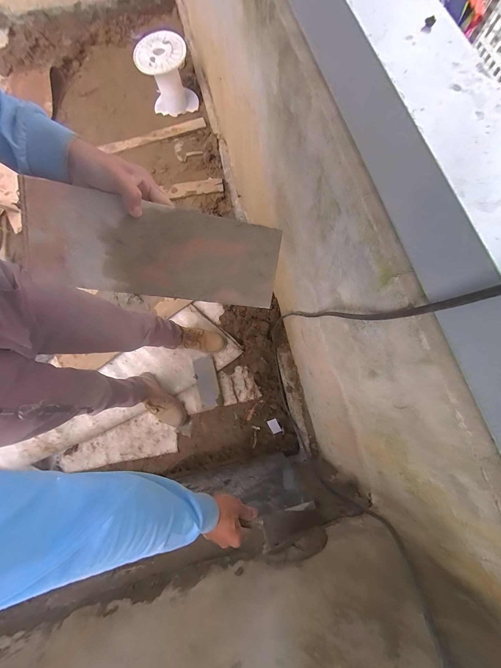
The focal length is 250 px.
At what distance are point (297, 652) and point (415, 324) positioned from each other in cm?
45.3

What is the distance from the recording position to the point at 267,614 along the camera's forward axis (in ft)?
1.287

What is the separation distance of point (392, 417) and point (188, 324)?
39.82 inches

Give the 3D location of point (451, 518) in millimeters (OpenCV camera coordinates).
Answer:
(275, 251, 336)

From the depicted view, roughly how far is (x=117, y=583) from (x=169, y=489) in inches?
14.83

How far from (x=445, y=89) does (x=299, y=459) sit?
109.9 centimetres

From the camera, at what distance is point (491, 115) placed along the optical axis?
0.837 feet

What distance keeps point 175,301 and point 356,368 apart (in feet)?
3.327

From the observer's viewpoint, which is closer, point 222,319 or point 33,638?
point 33,638

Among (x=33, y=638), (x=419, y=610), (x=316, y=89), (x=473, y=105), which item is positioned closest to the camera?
(x=473, y=105)

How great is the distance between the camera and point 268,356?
117.2 centimetres

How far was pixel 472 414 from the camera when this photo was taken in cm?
27.5

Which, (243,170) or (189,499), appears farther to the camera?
(243,170)

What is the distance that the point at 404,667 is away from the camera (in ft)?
0.911

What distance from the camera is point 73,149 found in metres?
0.298

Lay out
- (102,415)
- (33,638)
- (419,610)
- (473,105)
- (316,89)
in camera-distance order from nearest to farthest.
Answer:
1. (473,105)
2. (419,610)
3. (316,89)
4. (33,638)
5. (102,415)

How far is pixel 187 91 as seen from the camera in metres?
1.746

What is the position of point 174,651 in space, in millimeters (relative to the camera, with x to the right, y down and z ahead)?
(-115, 479, 373)

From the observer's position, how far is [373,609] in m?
0.354

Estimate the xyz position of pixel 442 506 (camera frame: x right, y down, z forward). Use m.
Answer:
(0.274, 0.245, 0.351)

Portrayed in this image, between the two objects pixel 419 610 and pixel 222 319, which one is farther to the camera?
pixel 222 319

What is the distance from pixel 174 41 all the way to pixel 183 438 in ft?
7.313

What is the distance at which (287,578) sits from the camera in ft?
1.491
